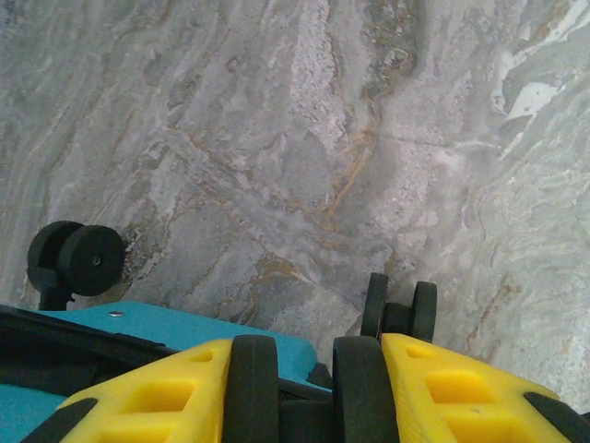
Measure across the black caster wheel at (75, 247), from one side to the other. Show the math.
Real size ≈ 5.7 cm
Edges: (75, 222), (75, 293)
Size in the image = 293 - 222 = 71 px
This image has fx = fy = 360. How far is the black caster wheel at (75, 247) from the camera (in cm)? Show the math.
Depth = focal length · real size / size in the image = 360 · 5.7 / 71 = 28.9 cm
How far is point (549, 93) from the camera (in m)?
0.251
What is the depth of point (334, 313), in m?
0.271
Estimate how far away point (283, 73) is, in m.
0.299
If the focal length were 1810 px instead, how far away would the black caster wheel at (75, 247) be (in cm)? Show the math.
Depth = focal length · real size / size in the image = 1810 · 5.7 / 71 = 145.3 cm
